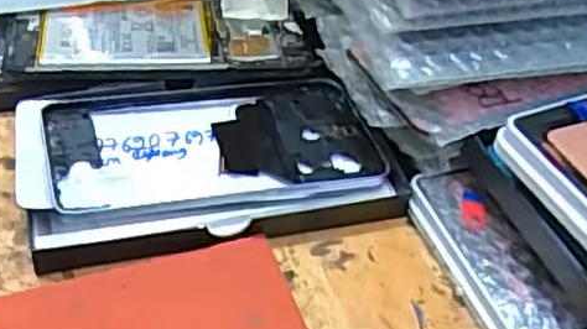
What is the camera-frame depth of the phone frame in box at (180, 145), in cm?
38.6
